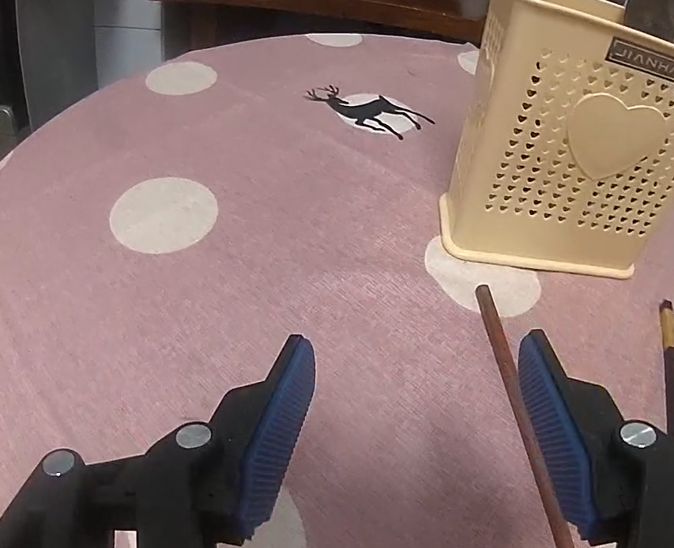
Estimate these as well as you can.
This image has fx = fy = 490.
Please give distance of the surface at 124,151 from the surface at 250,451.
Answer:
30.4 centimeters
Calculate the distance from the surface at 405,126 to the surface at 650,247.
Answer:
22.1 centimeters
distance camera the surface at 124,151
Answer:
32.5 centimeters
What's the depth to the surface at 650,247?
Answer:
30.5 centimeters
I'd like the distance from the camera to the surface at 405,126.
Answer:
38.7 centimeters
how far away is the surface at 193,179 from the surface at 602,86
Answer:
25.1 centimeters
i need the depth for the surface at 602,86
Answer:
18.9 centimeters
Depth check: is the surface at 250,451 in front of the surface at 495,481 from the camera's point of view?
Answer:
Yes
